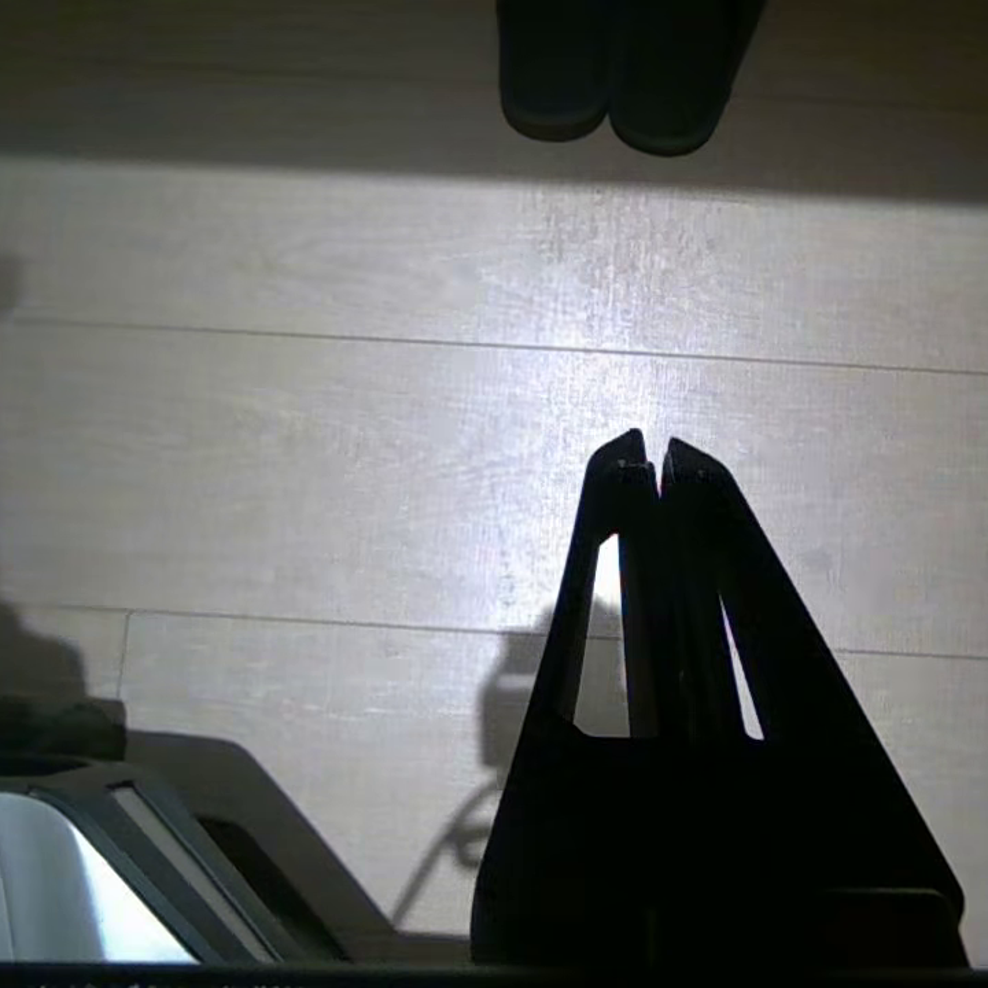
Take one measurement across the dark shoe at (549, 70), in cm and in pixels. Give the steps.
True span ≈ 7.7 cm
Opposite edges: (500, 70), (609, 70)
Span in pixels = 609 - 500 = 109 px
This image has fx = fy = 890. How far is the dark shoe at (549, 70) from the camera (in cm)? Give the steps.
Distance = focal length · true span / span in pixels = 890 · 7.7 / 109 = 62.9 cm
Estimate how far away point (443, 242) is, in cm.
62.0
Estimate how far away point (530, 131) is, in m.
0.625
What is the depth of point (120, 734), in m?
0.579
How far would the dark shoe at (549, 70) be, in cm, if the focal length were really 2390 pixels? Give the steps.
Distance = focal length · true span / span in pixels = 2390 · 7.7 / 109 = 168.8 cm
